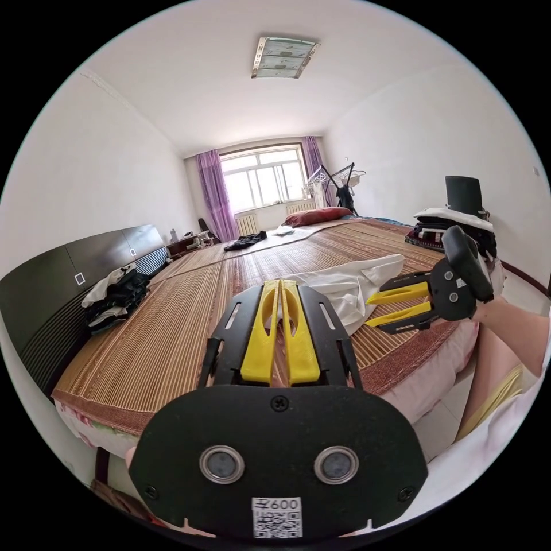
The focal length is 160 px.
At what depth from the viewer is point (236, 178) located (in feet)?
12.51

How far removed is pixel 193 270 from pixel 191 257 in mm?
669

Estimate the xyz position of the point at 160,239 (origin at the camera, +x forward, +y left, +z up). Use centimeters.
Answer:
(188.3, 165.2, 56.7)

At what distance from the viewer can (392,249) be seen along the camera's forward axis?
62.9cm

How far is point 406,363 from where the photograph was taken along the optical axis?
220 mm

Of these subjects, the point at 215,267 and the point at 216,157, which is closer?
the point at 215,267

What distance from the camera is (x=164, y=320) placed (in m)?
0.56

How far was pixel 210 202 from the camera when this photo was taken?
3695 mm

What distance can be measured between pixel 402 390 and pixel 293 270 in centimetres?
60.5

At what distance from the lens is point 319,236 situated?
1.11 meters

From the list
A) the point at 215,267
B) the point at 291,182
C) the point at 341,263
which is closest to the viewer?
the point at 341,263

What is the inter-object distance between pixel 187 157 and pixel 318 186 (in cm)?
351.4

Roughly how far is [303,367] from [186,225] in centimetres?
390.5

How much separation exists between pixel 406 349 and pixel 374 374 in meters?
0.09

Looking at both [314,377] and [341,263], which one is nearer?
[314,377]

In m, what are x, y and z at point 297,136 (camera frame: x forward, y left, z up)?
(3.537, -0.552, 4.071)

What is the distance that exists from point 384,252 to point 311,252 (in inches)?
15.30

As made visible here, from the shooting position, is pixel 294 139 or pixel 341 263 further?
pixel 294 139

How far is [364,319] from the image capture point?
35.6cm

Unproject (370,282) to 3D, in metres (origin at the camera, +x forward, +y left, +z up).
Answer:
(0.482, -0.302, -0.006)

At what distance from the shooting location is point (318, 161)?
12.535ft

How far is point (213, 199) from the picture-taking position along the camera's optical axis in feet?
12.13

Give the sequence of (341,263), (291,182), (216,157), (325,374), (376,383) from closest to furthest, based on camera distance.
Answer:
(325,374), (376,383), (341,263), (216,157), (291,182)
